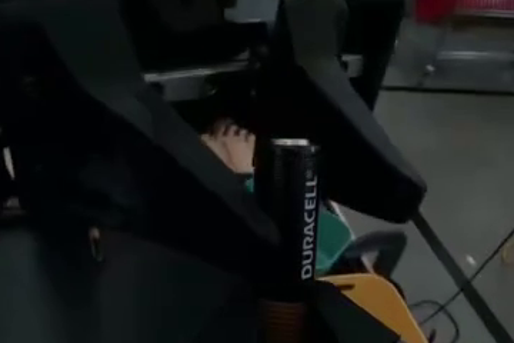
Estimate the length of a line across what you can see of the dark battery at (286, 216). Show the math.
Real span ≈ 3.4 cm
Opposite edges: (286, 139), (286, 300)
Apparent span = 300 - 139 = 161 px
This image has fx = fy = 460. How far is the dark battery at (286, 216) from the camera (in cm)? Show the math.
Distance from the camera = focal length · real span / apparent span = 460 · 3.4 / 161 = 9.7 cm
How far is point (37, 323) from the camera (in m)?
0.484
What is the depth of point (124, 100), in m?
0.106
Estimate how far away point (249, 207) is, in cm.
9.4
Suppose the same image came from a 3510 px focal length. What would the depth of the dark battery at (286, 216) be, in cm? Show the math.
Distance from the camera = focal length · real span / apparent span = 3510 · 3.4 / 161 = 74.1 cm
